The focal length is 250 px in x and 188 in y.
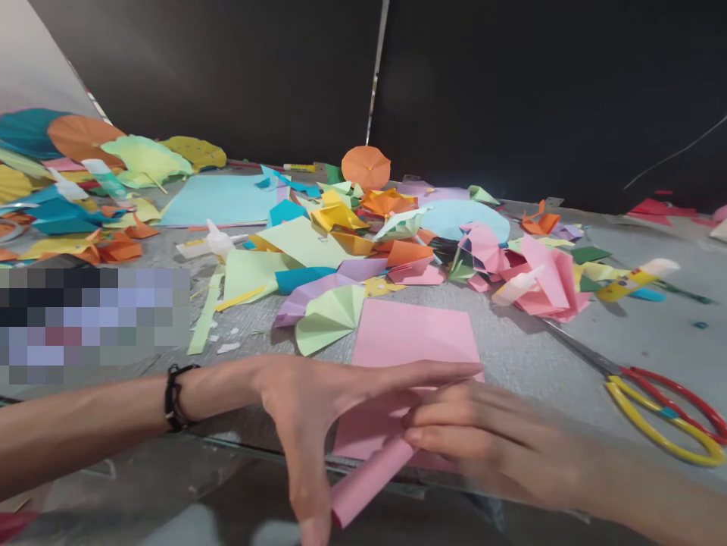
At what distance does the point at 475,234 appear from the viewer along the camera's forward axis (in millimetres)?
407

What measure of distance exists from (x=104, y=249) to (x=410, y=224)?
480mm

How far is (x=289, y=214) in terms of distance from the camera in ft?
1.40

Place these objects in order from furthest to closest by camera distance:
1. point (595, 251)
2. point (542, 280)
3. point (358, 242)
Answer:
point (595, 251), point (358, 242), point (542, 280)

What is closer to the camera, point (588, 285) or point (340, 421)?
point (340, 421)

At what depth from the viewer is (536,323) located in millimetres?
354

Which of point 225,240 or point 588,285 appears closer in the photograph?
point 225,240

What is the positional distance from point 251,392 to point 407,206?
45.2cm

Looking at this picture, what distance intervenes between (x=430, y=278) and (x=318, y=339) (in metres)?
0.22

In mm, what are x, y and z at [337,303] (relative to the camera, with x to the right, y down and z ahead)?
(-32, 49, 303)

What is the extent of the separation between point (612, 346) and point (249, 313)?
49.0cm

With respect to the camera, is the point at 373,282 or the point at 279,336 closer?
the point at 279,336

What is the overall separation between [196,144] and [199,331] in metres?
0.75

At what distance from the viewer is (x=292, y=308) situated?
0.31m

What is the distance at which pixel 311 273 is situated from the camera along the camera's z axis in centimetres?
35.1

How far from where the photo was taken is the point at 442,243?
1.588 feet

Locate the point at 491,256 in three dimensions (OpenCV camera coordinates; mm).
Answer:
(206, -36, 394)

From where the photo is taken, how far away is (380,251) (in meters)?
0.44

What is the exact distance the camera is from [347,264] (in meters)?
0.34

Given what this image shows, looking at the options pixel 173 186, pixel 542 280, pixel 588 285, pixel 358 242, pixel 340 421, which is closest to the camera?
pixel 340 421

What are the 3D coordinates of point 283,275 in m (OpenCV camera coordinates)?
(-0.110, 0.004, 0.338)

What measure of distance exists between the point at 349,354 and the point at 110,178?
60.1 centimetres

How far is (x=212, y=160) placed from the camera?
73.0 cm
